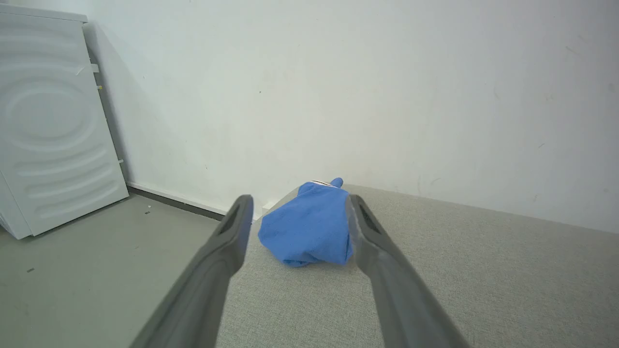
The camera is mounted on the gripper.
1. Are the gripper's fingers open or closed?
The gripper's fingers are open.
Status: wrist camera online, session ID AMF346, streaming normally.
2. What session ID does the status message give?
The session ID is AMF346.
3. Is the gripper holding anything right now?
It doesn't look like it; the fingers are apart, with a blue cloth-like item lying beyond them.
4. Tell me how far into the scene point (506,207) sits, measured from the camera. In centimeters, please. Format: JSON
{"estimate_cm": 59.0}
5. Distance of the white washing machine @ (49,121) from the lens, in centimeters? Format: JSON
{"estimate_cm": 93.6}
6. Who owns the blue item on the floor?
Can't tell from the photo.
